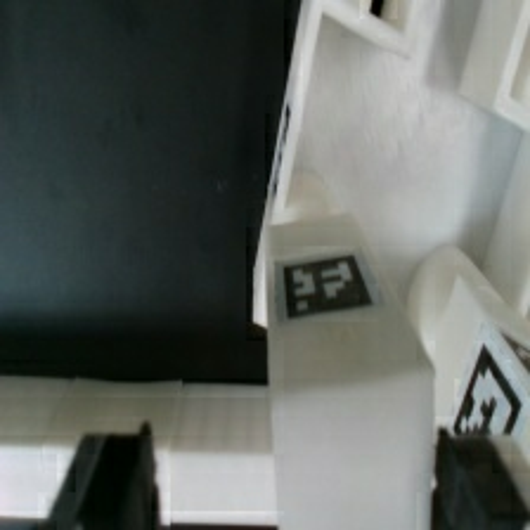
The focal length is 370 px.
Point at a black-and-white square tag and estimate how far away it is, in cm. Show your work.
Pixel: (334, 285)
Edge pixels: (286, 292), (363, 279)
Span in pixels = sqrt((363 - 286)^2 + (292 - 279)^2) = 78 px
True span: about 2.0 cm
Depth = focal length * true span / span in pixels = 370 * 2.0 / 78 = 9.5 cm
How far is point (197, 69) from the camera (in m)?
0.15
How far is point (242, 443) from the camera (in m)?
0.16
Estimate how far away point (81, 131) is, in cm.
15.7
